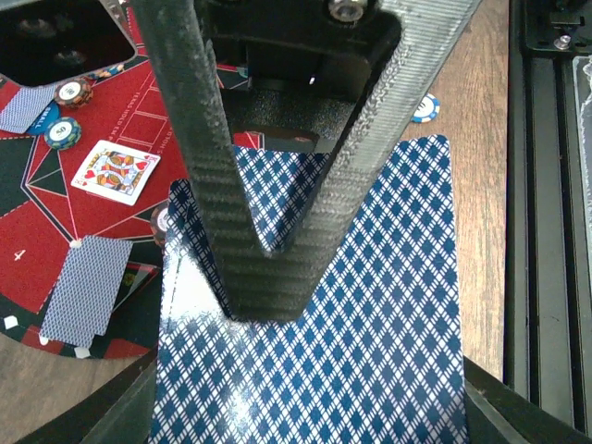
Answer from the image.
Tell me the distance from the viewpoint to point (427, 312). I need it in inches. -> The camera is separated from point (427, 312) by 2.8 inches.
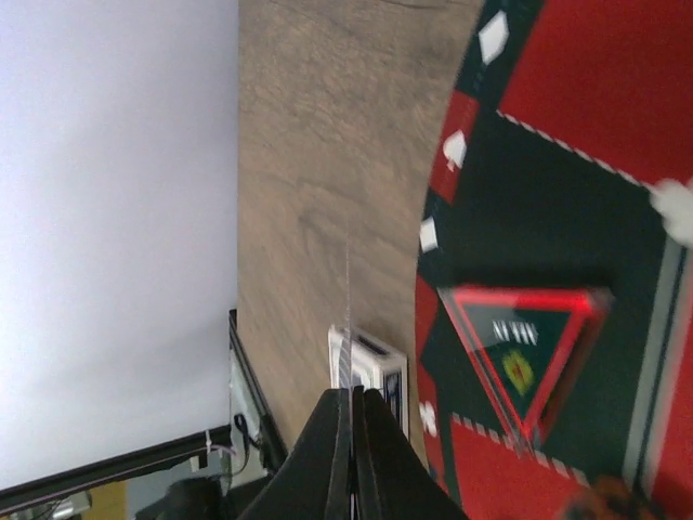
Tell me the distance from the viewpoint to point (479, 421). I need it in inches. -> The camera is separated from point (479, 421) by 7.2 inches.
